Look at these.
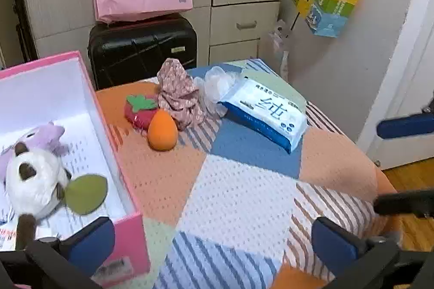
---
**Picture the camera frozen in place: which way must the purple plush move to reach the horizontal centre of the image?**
right

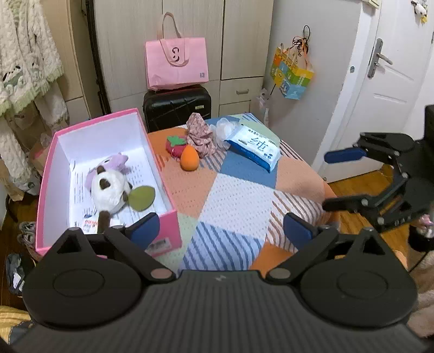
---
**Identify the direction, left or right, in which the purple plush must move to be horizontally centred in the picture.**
right

